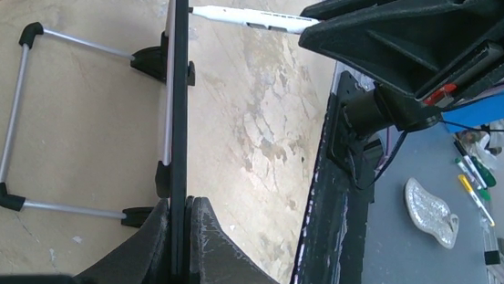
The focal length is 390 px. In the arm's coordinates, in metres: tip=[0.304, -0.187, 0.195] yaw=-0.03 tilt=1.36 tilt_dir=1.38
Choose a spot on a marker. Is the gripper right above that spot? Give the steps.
Marker: pixel (286, 23)
Going straight down, the gripper lands at: (44, 271)
Gap right in the picture ≈ 0.058 m
Gap up in the picture ≈ 0.118 m
Picture right, in the arm's axes = (cos(yaw), sin(yaw)) = (cos(-0.03), sin(-0.03)) = (1.000, -0.030)
Picture up, in the arm's axes = (-sin(yaw), cos(yaw)) = (0.030, 1.000)
Move = gap right × picture right + gap up × picture up = 0.058 × (1.000, -0.030) + 0.118 × (0.030, 1.000) = (0.062, 0.116) m
Target = tip + move = (0.304, -0.187) + (0.062, 0.116) = (0.366, -0.071) m
Length of the move = √(0.062² + 0.116²) = 0.132 m
Lined up (within 0.02 m)? 0.132 ≥ 0.02, so no
